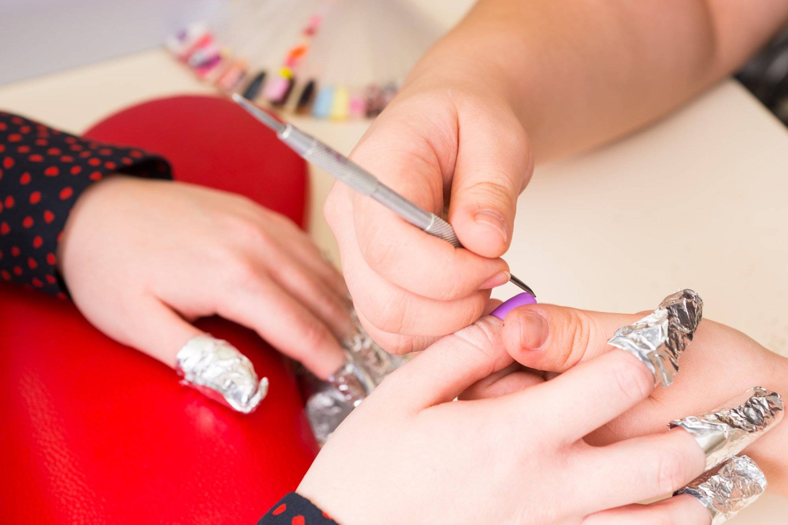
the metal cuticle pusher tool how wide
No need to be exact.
7 mm
